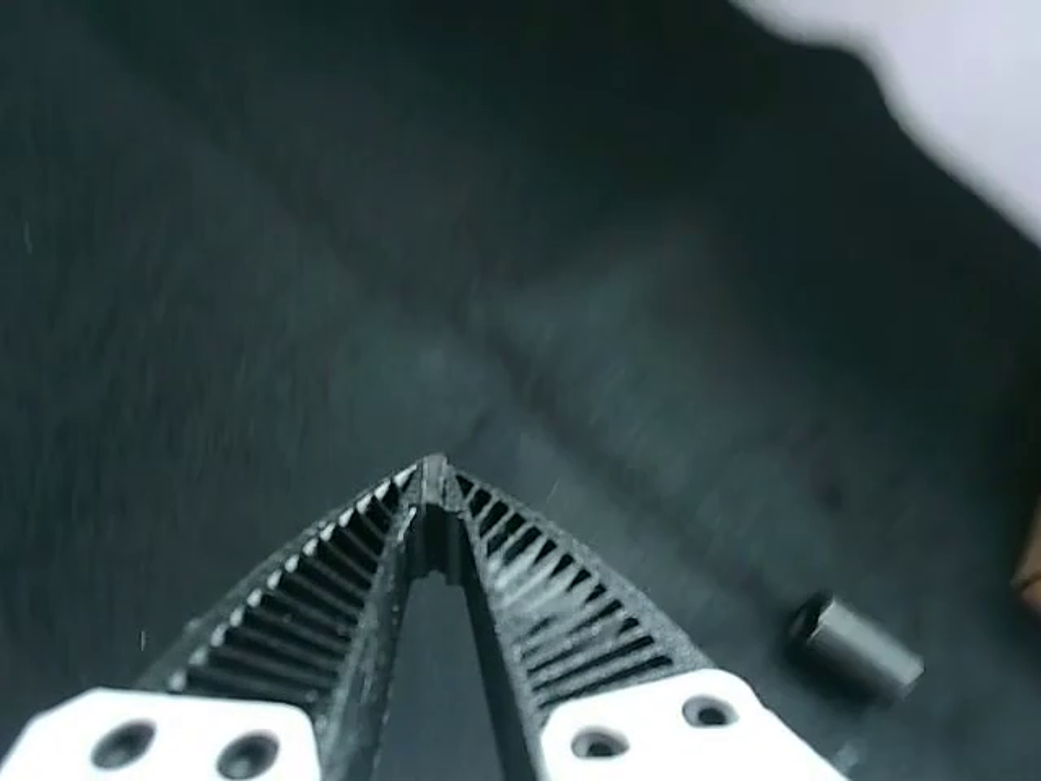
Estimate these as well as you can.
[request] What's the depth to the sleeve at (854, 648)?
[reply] Roughly 22.2 cm from the viewpoint.
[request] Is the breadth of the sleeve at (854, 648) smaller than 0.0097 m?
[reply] No.
